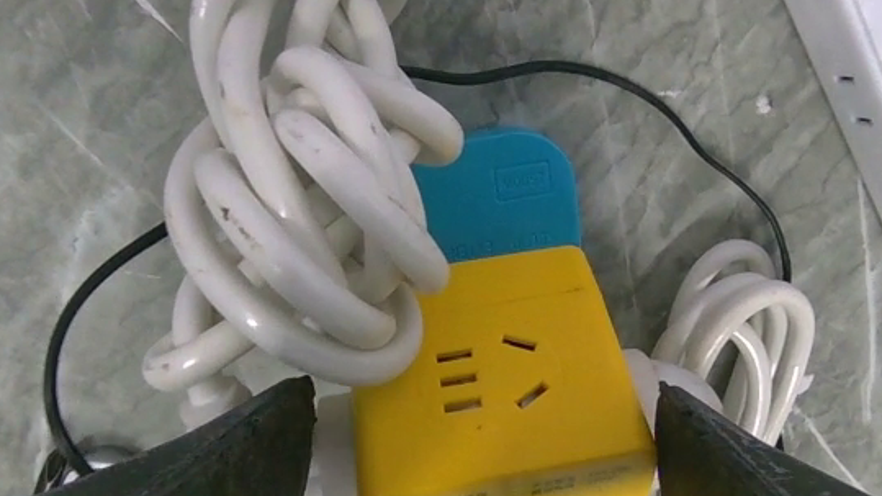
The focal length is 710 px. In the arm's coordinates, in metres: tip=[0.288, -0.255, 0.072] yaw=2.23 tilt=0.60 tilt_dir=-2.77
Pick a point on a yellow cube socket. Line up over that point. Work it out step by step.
Yellow cube socket: pixel (501, 434)
Going straight down, the gripper lands at: (483, 394)
Gap right in the image ≈ 0.001 m
Gap up in the image ≈ -0.002 m
Image right, in the arm's axes = (cos(yaw), sin(yaw)) = (cos(2.23), sin(2.23)) = (-0.612, 0.790)
Image up, in the arm's axes = (-sin(yaw), cos(yaw)) = (-0.790, -0.612)
Move = gap right × image right + gap up × image up = 0.001 × (-0.612, 0.790) + (-0.002) × (-0.790, -0.612) = (0.001, 0.002) m
Target = tip + move = (0.288, -0.255) + (0.001, 0.002) = (0.289, -0.253) m
Length of the move = √(0.001² + 0.002²) = 0.002 m
Lined up before moving (within 0.02 m)? 0.002 < 0.02, so yes
